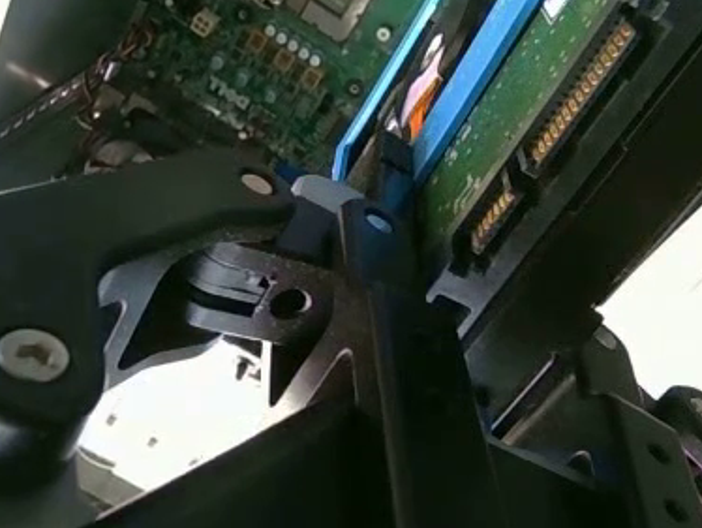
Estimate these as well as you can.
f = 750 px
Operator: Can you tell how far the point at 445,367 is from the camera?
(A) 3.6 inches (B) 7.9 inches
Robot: A
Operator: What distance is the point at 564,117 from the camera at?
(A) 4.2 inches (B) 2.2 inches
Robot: A
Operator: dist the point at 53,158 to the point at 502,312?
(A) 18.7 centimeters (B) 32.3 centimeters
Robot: B
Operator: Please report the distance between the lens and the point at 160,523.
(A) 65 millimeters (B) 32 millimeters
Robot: A
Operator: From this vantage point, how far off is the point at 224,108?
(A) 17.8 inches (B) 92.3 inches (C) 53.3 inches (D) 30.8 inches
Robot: A
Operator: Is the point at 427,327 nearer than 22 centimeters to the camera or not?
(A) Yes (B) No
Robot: A
